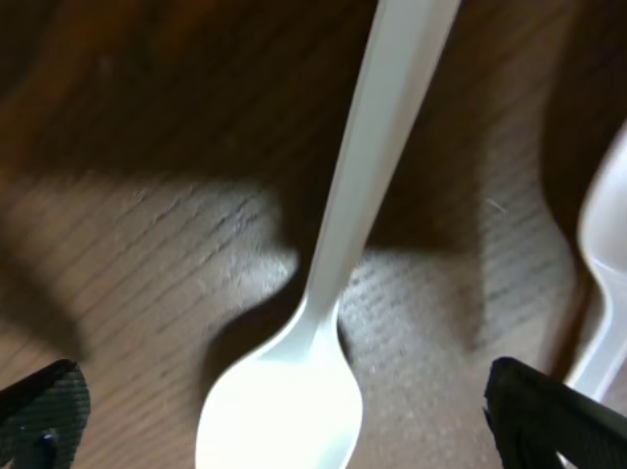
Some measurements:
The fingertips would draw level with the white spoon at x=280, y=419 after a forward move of 0.7 centimeters.
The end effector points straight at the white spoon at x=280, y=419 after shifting 0.1 centimeters to the right and 1.5 centimeters down.
